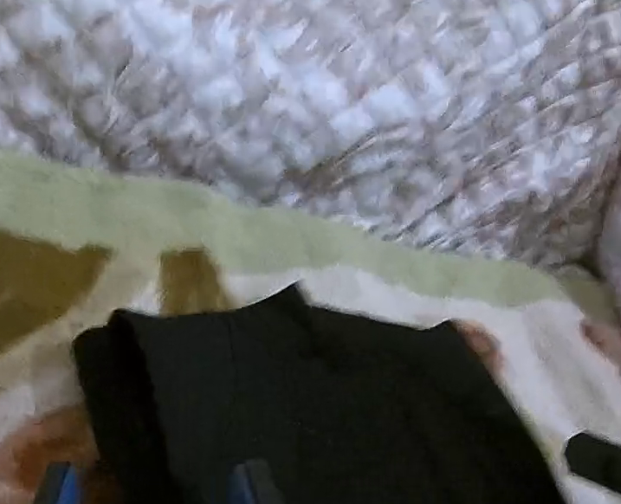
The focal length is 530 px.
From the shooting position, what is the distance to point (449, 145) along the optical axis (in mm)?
420

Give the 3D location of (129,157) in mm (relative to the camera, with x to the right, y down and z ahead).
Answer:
(-114, -64, 328)

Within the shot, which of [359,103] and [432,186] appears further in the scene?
[432,186]

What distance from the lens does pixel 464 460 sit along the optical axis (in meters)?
0.214

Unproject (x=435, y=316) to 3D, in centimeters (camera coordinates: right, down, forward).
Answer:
(8.3, 3.9, 34.1)

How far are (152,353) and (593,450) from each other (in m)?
0.180

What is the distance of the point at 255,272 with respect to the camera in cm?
29.6

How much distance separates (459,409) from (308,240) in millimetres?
144

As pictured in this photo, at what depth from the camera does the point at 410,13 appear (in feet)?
1.183

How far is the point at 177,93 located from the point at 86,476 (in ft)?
0.789

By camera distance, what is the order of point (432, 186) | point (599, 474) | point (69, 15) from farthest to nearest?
point (432, 186), point (69, 15), point (599, 474)

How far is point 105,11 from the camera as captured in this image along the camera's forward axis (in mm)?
280

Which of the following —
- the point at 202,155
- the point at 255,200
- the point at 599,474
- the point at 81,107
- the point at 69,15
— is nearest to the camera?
the point at 599,474

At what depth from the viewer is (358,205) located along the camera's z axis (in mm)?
423

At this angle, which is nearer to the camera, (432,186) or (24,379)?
(24,379)

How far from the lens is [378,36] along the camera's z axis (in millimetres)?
360

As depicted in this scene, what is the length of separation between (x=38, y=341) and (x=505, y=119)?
1.330ft

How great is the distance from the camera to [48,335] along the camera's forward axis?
20.1 cm

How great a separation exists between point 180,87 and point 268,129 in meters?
0.065

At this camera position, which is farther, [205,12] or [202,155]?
[202,155]

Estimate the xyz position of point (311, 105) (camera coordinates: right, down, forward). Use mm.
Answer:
(4, -100, 357)

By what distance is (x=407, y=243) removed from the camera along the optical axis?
1.507 feet
